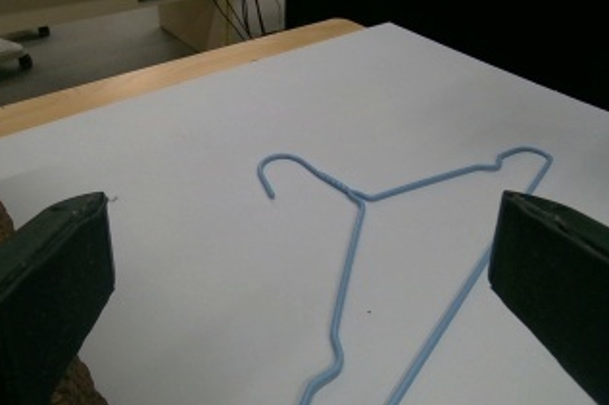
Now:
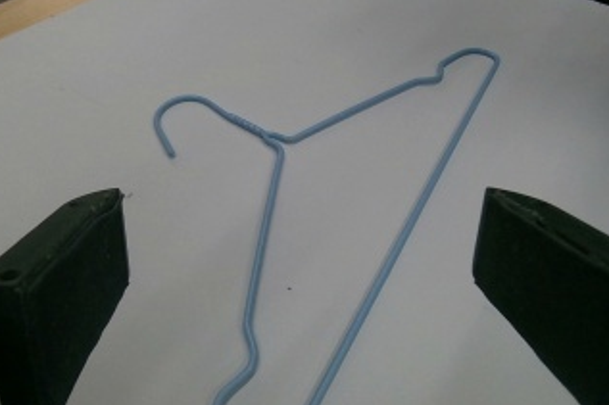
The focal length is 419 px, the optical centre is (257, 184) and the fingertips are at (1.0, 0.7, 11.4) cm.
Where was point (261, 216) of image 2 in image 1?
[346, 253]
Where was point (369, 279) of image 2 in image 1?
[440, 314]
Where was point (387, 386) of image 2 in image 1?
[457, 403]
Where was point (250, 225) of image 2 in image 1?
[337, 259]
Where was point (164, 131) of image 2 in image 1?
[266, 178]
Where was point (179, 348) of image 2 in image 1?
[275, 344]
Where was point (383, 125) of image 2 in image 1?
[450, 197]
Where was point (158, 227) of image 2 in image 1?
[259, 251]
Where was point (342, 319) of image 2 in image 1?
[416, 342]
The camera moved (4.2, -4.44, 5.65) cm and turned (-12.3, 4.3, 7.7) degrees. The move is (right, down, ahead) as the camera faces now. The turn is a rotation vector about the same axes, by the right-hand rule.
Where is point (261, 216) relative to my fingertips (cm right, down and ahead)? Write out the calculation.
In image 1: (346, 253)
Lens distortion: small
With the camera's turn undone = (346, 253) rotated by (12.3, -4.3, -7.7) degrees = (315, 152)
Disparity in y = 152 - 216 = -64 px
Pixels from centre = 152 - 184 = -32 px
Depth = (focal length × move down - pixels from centre × move ahead) / disparity = (419 × (-4.44) - (-32) × 5.65) / (-64) = (-1860.36 - (-180.8)) / (-64) = -1679.56 / (-64) = 26.2 cm
Right of the camera = (x - centre x) × depth / focal length = (261 - 257) × 26.2 / 419 = 0.3 cm
Down from the camera = (y - centre y) × depth / focal length = (216 - 184) × 26.2 / 419 = 2.0 cm
Offset = (right, down, depth) - fingertips = (0.3, 2.0, 26.2) - (1.0, 0.7, 11.4) = (-0.7, 1.3, 14.8) cm
Is that point where the fingertips would close? no
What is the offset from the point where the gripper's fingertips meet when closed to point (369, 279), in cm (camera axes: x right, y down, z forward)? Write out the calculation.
In image 1: (440, 314)
Lens distortion: small
With the camera's turn undone = (440, 314) rotated by (12.3, -4.3, -7.7) degrees = (407, 196)
Disparity in y = 196 - 279 = -83 px
Pixels from centre = 196 - 184 = 12 px
Depth = (focal length × move down - pixels from centre × move ahead) / disparity = (419 × (-4.44) - 12 × 5.65) / (-83) = (-1860.36 - 67.8) / (-83) = -1928.16 / (-83) = 23.2 cm
Right of the camera = (x - centre x) × depth / focal length = (369 - 257) × 23.2 / 419 = 6.2 cm
Down from the camera = (y - centre y) × depth / focal length = (279 - 184) × 23.2 / 419 = 5.3 cm
Offset = (right, down, depth) - fingertips = (6.2, 5.3, 23.2) - (1.0, 0.7, 11.4) = (5.2, 4.6, 11.8) cm
Is that point where the fingertips would close? no
